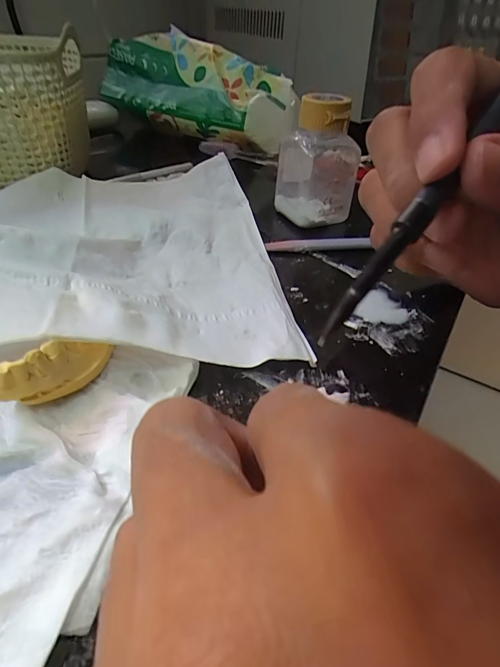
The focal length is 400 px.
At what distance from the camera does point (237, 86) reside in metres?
0.359

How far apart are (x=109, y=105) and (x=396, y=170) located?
400mm

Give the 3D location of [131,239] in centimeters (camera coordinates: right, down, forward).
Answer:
(-6.7, -5.3, 22.6)

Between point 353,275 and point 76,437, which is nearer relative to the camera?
point 76,437

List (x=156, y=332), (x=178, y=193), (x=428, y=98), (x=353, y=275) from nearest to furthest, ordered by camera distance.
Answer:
1. (x=428, y=98)
2. (x=156, y=332)
3. (x=353, y=275)
4. (x=178, y=193)

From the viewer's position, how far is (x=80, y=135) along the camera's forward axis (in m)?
0.353

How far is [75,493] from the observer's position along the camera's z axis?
111 millimetres

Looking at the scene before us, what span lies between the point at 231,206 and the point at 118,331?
0.152 m

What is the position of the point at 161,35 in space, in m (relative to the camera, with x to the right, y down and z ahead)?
(-0.089, -0.298, 0.398)

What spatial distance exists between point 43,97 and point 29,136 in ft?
0.079

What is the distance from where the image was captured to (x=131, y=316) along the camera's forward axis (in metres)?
0.149

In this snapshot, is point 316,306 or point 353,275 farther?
point 353,275

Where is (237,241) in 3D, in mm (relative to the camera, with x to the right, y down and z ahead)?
(-7, -54, 231)

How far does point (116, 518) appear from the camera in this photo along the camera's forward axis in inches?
4.14

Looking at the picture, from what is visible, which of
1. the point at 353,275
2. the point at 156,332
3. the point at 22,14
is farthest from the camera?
the point at 22,14

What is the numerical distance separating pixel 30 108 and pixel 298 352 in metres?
0.217

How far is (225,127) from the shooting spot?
1.137 ft

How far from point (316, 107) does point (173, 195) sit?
0.346 feet

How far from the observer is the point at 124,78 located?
0.408m

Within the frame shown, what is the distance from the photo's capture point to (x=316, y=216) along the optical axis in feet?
0.829

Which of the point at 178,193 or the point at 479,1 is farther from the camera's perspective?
the point at 479,1

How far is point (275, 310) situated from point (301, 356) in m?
0.032

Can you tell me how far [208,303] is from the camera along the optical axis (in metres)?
0.188
